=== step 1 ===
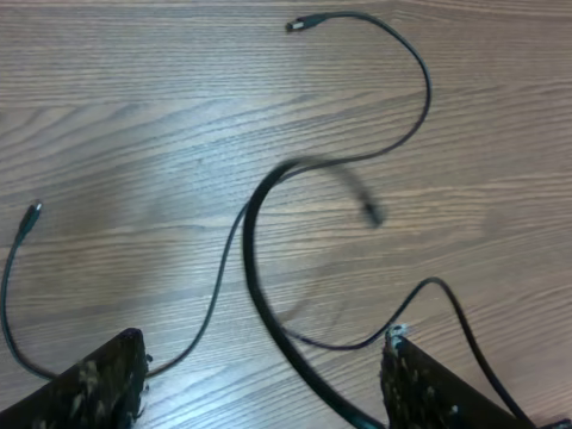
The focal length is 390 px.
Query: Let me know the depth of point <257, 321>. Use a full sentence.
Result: Point <257, 321> is at a depth of 42.8 cm.
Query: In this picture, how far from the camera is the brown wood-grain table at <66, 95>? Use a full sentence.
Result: Looking through the camera, the brown wood-grain table at <66, 95> is about 35.4 cm away.
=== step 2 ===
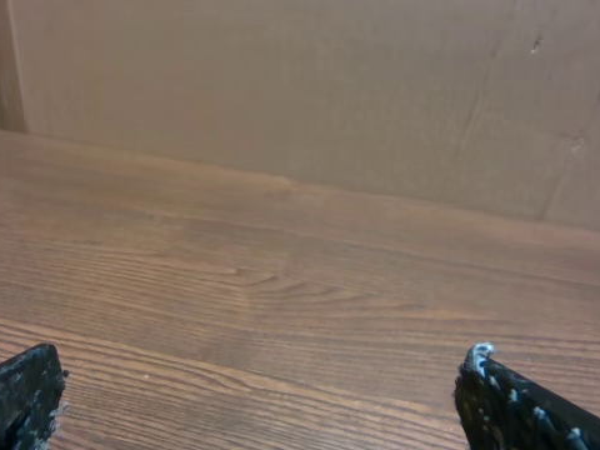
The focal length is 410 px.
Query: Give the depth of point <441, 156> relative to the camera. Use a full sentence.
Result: Looking through the camera, point <441, 156> is about 60.0 cm away.
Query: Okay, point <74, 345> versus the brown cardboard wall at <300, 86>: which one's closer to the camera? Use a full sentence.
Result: Checking point <74, 345> against the brown cardboard wall at <300, 86>, the one with less depth is point <74, 345>.
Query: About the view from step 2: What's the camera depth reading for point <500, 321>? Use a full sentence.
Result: The z-distance from the camera to point <500, 321> is 40.3 cm.
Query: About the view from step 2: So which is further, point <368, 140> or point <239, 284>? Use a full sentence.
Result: Comparing point <368, 140> with point <239, 284>, the object at greater depth is point <368, 140>.
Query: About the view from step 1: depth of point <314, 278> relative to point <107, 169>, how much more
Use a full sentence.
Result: The front-to-back separation from point <107, 169> back to point <314, 278> is 7.6 cm.
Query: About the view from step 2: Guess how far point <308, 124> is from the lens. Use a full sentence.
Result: Looking through the camera, point <308, 124> is about 59.5 cm away.
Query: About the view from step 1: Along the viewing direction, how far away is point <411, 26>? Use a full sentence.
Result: The camera depth at point <411, 26> is 46.4 cm.
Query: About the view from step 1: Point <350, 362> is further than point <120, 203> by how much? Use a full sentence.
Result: The extra depth of point <350, 362> over point <120, 203> is 9.3 cm.
